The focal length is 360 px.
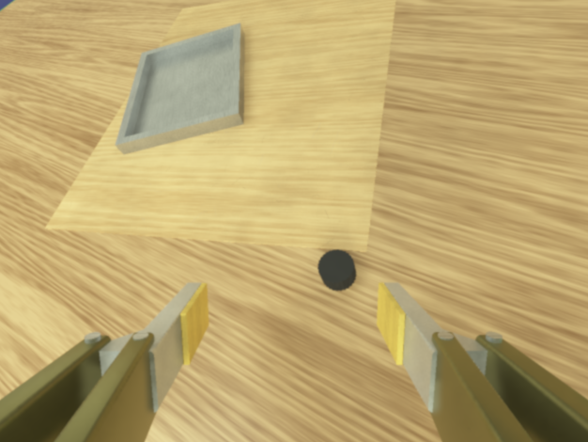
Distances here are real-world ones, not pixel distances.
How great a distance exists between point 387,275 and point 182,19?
417 millimetres

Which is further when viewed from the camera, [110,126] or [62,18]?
[62,18]

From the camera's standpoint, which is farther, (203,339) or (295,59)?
(295,59)

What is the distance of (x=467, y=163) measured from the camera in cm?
23.4

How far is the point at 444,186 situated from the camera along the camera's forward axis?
22.9 centimetres

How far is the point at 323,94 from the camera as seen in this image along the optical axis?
0.999 feet

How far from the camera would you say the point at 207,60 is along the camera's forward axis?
374mm

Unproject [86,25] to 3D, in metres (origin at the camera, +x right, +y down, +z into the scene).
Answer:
(-0.297, -0.280, 0.513)

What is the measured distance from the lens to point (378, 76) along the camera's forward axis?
0.299 meters

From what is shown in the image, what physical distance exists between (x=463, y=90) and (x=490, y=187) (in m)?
0.090

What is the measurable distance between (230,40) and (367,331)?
33.4 centimetres

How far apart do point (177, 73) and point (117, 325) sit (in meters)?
0.264

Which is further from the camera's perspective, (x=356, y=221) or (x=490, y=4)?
(x=490, y=4)

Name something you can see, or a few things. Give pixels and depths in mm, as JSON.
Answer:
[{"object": "cap", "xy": [337, 270], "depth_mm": 202}, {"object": "tray", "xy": [185, 90], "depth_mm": 354}]

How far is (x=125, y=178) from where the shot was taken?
0.310m

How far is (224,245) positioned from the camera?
0.808 feet

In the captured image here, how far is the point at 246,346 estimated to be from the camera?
0.205 m

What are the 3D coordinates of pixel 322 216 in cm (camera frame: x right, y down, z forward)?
(1.9, -0.3, 23.9)
